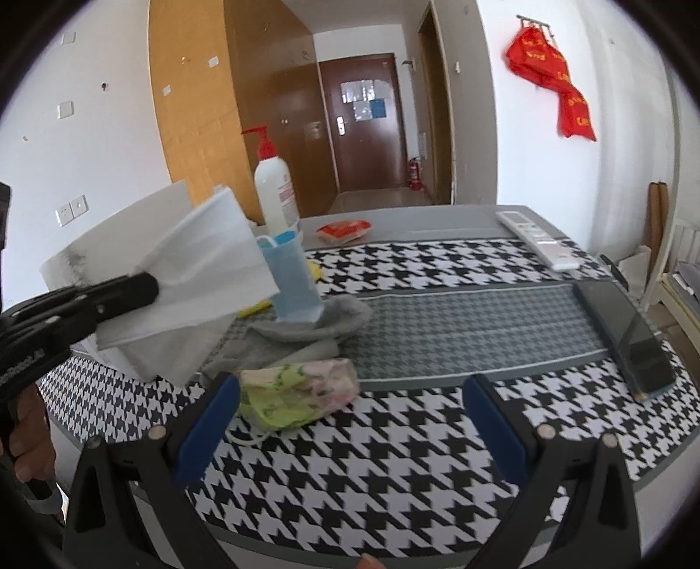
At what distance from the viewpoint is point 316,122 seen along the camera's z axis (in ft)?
8.597

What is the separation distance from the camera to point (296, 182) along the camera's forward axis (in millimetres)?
2000

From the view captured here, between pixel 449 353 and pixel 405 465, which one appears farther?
pixel 449 353

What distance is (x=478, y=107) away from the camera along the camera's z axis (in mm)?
1041

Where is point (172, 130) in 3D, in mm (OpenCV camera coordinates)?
(-1066, -1004, 1100)

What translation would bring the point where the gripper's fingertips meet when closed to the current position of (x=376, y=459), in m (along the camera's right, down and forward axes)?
(0.015, 0.062, 0.012)

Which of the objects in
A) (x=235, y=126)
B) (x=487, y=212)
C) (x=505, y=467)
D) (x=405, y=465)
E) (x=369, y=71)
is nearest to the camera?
(x=505, y=467)

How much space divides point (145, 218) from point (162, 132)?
63.41 inches

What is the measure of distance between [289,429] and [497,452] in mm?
139

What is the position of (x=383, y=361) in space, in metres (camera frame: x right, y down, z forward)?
(0.026, 0.050, 0.207)

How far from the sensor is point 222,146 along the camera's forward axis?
3.893ft

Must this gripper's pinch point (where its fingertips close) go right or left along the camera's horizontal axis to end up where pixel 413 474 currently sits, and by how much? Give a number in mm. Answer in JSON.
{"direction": "right", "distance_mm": 36}

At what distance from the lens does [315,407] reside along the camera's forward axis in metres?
0.163

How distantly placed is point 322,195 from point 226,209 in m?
2.934

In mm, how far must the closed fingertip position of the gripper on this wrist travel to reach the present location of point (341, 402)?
53

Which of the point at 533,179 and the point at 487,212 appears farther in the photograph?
the point at 533,179

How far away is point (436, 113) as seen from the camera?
204.6 cm

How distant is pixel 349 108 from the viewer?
2987mm

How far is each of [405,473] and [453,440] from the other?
0.037 m

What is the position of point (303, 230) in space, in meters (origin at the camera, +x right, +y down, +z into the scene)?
(-0.086, -0.124, 0.475)

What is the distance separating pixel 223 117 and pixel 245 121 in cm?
12.8

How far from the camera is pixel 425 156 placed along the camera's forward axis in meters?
2.830

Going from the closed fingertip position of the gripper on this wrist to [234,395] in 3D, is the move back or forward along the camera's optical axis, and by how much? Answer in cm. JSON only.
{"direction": "back", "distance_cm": 3.0}

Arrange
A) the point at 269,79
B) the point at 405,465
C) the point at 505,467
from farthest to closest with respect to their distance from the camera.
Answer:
1. the point at 269,79
2. the point at 405,465
3. the point at 505,467

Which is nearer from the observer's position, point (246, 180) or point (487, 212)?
point (487, 212)

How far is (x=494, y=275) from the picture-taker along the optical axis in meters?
0.278

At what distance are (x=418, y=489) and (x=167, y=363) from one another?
18.0 centimetres
